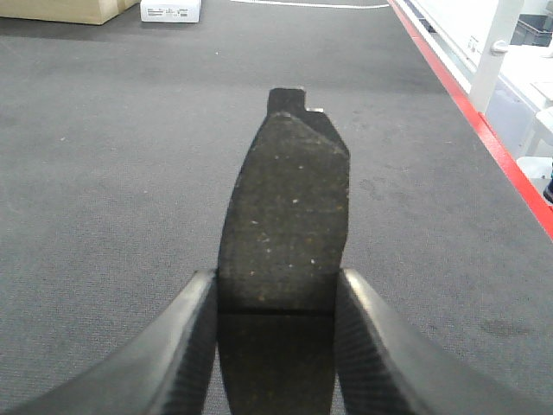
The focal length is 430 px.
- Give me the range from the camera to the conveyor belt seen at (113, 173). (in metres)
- About 0.546m.
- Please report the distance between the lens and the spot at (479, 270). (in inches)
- About 17.2in.
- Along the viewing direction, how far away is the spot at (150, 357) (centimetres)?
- About 7.4cm.
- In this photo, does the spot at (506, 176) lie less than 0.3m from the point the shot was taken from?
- No.
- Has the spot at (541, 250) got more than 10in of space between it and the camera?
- Yes.
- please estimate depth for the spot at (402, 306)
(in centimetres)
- About 39.6cm.
